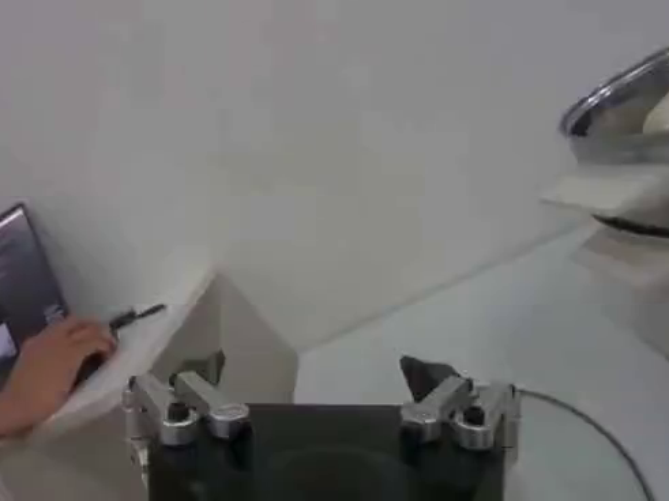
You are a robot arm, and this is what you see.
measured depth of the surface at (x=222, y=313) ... 735 mm
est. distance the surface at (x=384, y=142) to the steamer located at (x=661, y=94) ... 313 mm
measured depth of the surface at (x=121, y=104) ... 635 mm
